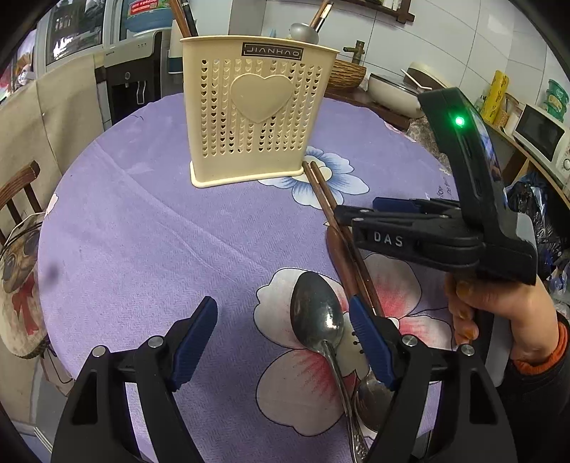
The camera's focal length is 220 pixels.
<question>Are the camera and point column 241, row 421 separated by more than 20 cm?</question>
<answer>nope</answer>
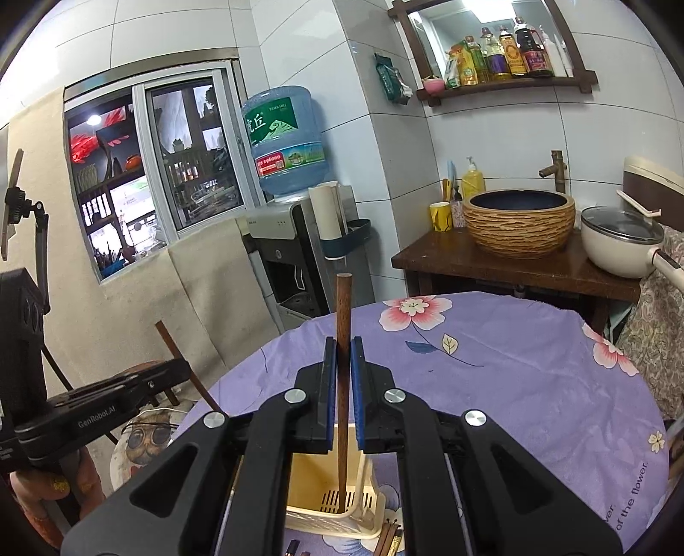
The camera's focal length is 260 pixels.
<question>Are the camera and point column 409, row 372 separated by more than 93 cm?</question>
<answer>nope</answer>
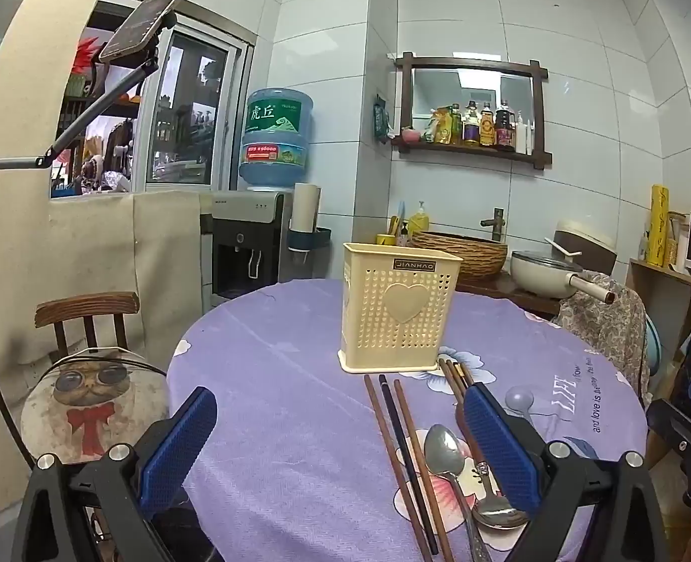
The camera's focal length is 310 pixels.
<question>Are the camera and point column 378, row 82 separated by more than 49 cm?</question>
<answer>yep</answer>
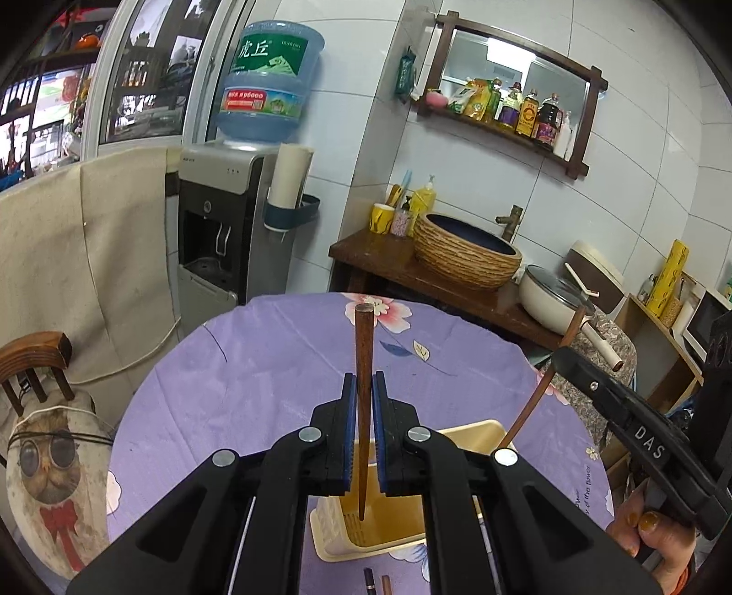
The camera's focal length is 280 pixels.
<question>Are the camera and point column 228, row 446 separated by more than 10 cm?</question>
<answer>yep</answer>
